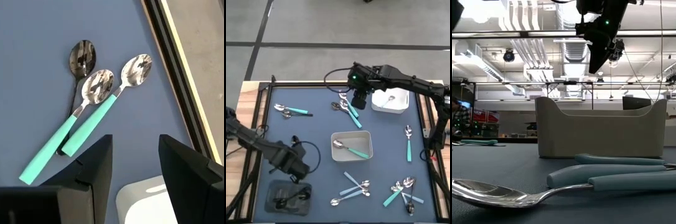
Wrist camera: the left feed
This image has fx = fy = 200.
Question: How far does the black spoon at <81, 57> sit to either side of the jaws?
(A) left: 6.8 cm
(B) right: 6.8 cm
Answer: A

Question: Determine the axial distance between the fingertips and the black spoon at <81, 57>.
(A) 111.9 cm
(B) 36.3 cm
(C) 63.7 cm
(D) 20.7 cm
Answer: D

